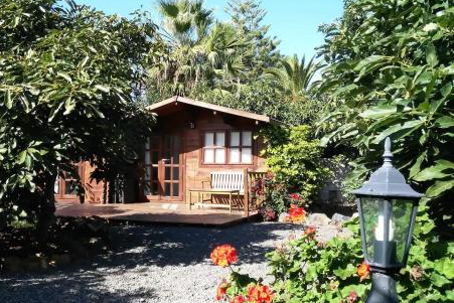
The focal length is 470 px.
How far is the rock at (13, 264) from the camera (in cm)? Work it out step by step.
Endpoints: (3, 265), (22, 265)
True size ≈ 26.5 cm
Size in the image = 22 − 3 = 19 px
Depth = focal length × true size / size in the image = 470 × 26.5 / 19 = 655.5 cm
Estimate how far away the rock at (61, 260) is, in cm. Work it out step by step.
Endpoints: (50, 261), (71, 259)
True size ≈ 30.7 cm
Size in the image = √((71 − 50)² + (261 − 259)²) = 21 px
Depth = focal length × true size / size in the image = 470 × 30.7 / 21 = 687.1 cm
